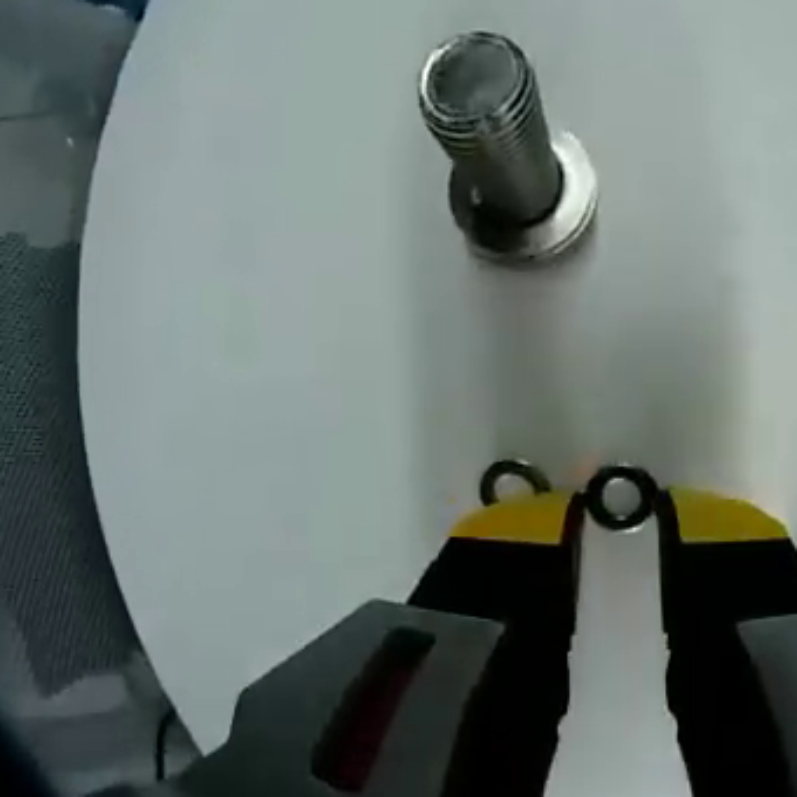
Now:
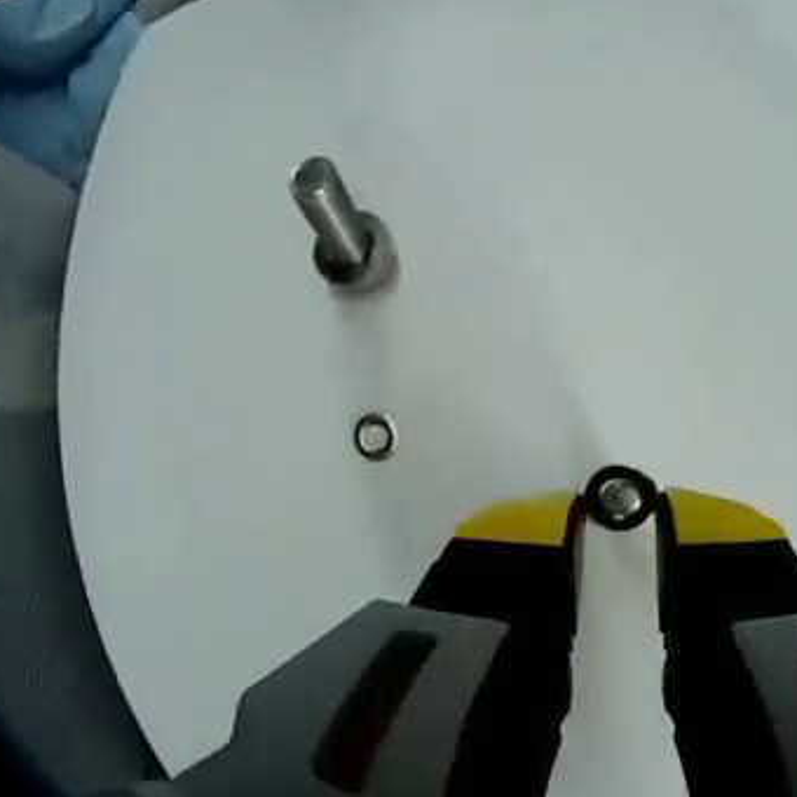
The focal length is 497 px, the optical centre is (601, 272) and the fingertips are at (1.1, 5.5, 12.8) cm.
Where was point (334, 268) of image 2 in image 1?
[482, 216]
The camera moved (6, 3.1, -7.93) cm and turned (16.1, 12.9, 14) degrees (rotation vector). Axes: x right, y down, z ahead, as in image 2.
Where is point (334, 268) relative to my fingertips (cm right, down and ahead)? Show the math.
Match in image 1: (482, 216)
Lens distortion: large, but it has little effect on this depth
Corrected for the turn = (482, 216) rotated by (-16.1, -12.9, -14) degrees = (358, 406)
Shift in y = 406 - 268 = 138 px
Pixels from centre = 406 - 272 = 134 px
Depth = (focal length * move down - pixels from centre * move ahead) / shift = (497 * 3.1 - 134 * (-7.93)) / 138 = (1540.7 - (-1062.62)) / 138 = 2603.32 / 138 = 18.9 cm
Right of the camera: about -11.4 cm
Down from the camera: about -0.2 cm
Offset = (right, down, depth) - fingertips = (-11.4, -0.2, 18.9) - (1.1, 5.5, 12.8) = (-12.5, -5.7, 6.1) cm
Would closing now pinch that exact spot? no
